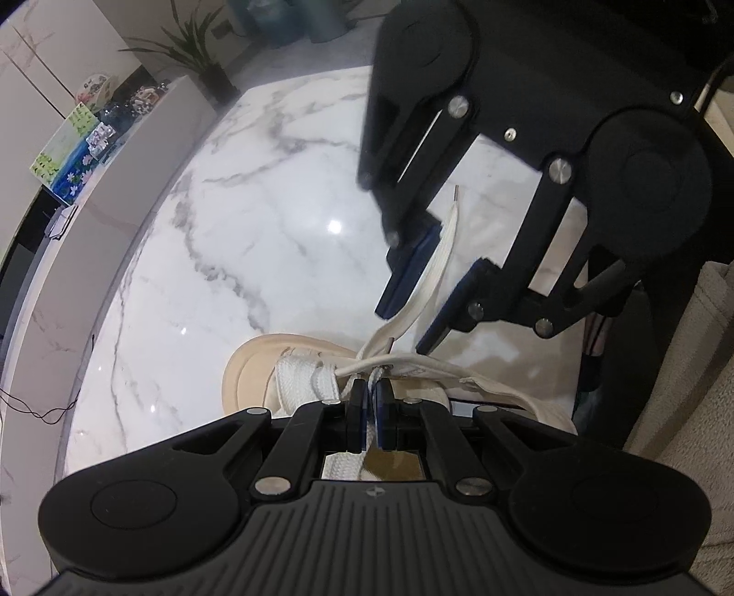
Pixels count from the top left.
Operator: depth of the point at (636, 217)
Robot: 2.9in
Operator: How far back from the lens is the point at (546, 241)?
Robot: 3.9in
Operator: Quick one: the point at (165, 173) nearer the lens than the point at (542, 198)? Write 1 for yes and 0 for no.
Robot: 0
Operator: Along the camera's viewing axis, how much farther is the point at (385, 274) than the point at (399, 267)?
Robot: 5.6in
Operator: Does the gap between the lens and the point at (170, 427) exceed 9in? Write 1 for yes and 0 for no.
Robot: 1
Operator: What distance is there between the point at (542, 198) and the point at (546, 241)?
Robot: 0.5in
